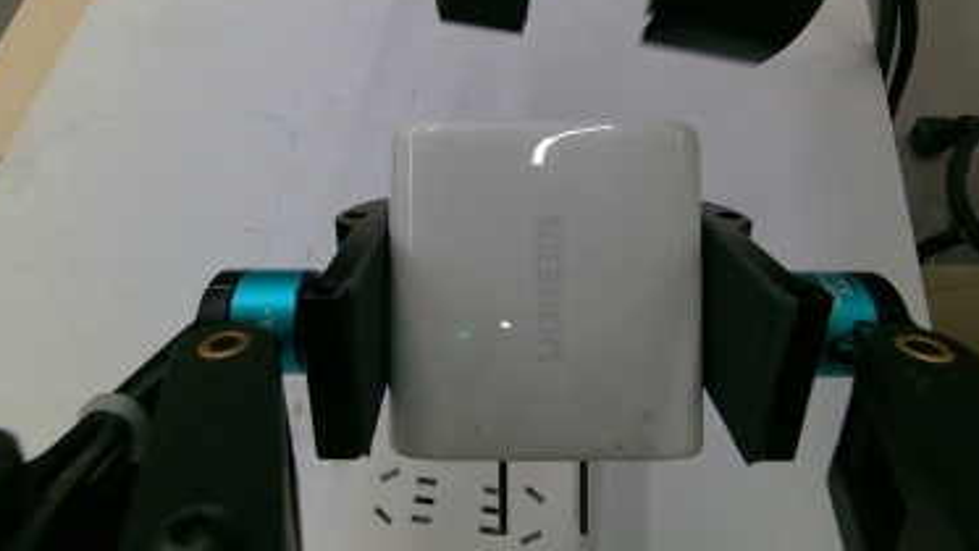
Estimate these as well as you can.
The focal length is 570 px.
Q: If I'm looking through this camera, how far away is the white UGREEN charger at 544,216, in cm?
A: 7.4 centimeters.
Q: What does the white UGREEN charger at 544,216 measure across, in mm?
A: 40 millimeters.
